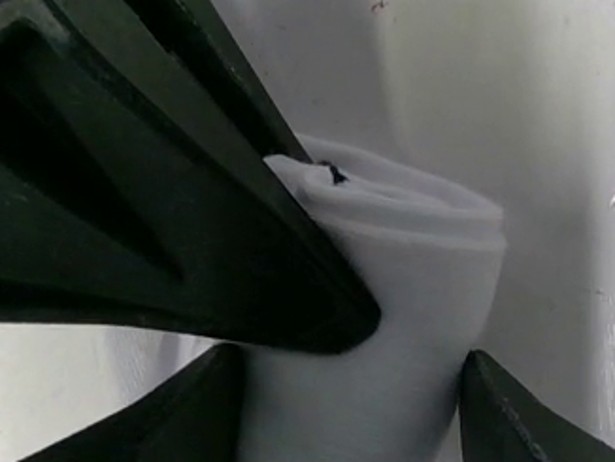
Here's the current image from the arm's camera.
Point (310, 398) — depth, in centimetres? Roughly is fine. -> Roughly 14 centimetres.
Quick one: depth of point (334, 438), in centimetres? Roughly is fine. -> 14 centimetres from the camera.
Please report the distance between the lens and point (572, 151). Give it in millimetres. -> Around 148 millimetres.
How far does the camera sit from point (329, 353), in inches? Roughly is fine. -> About 5 inches from the camera.
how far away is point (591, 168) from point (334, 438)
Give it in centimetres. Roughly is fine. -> Around 7 centimetres, point to point.
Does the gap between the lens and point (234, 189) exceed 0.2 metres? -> no
